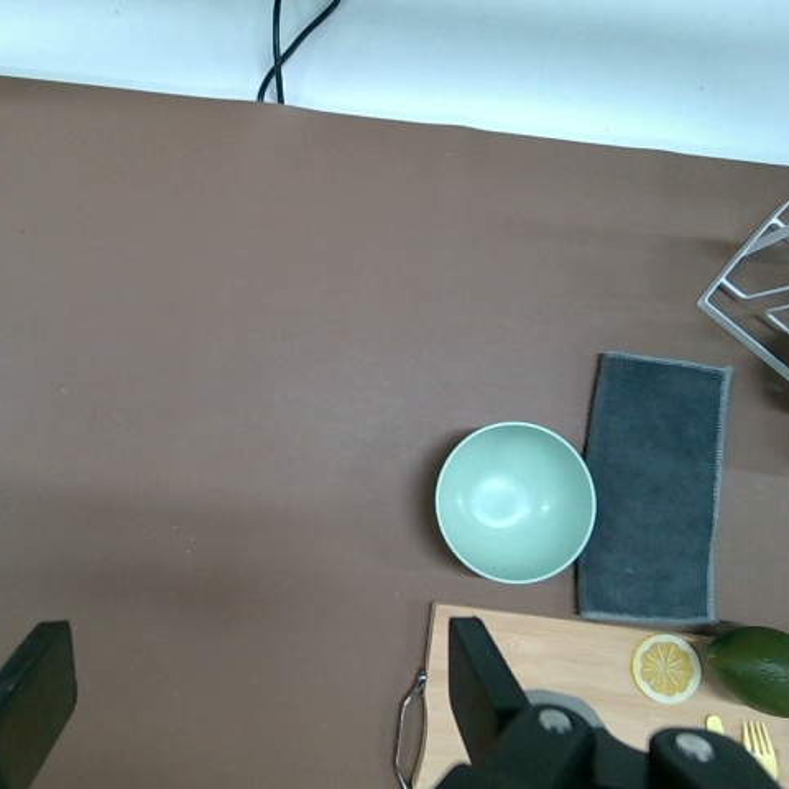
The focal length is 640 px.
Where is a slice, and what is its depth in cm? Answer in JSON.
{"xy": [668, 673], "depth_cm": 54.5}
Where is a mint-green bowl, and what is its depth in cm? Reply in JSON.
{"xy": [515, 489], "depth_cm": 56.6}
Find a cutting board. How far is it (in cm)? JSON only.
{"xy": [576, 656], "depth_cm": 55.1}
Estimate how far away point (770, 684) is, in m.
0.491
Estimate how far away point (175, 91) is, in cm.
62.1
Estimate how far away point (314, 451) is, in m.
0.584
